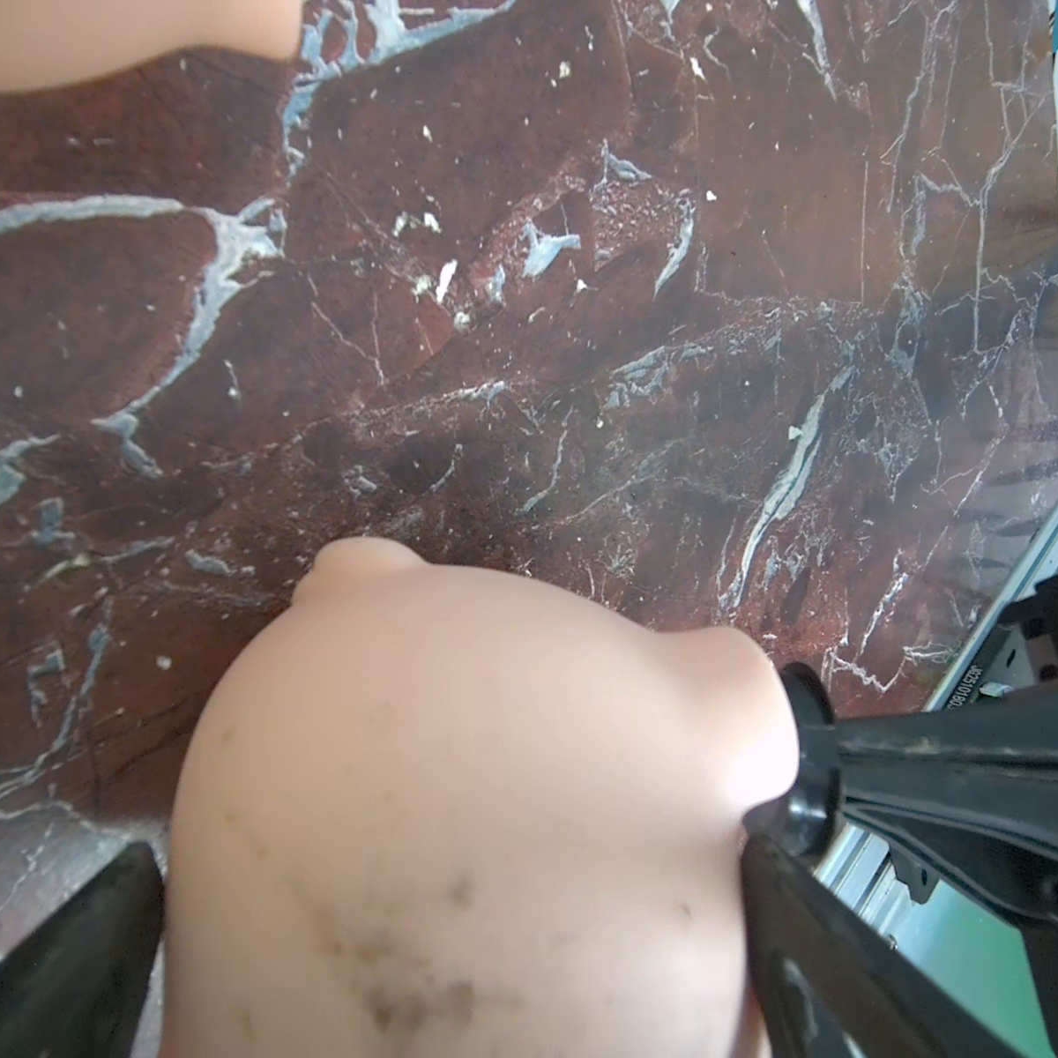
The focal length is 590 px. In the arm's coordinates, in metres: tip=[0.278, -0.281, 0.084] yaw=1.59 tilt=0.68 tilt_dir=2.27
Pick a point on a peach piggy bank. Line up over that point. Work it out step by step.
Peach piggy bank: at (479, 769)
Going straight down, the gripper lands at: (445, 862)
Offset right in the image ≈ -0.004 m
Offset up in the image ≈ 0.021 m
Image right, in the arm's axes = (cos(yaw), sin(yaw)) = (cos(1.59), sin(1.59)) = (-0.019, 1.000)
Image up, in the arm's axes = (-sin(yaw), cos(yaw)) = (-1.000, -0.019)
Move = offset right · image right + offset up · image up = -0.004 · (-0.019, 1.000) + 0.021 · (-1.000, -0.019) = (-0.021, -0.004) m
Target = tip + move = (0.278, -0.281) + (-0.021, -0.004) = (0.257, -0.285) m
Length of the move = √((-0.021)² + (-0.004)²) = 0.021 m
Lined up before moving (within 0.02 m)? 0.021 ≥ 0.02, so no
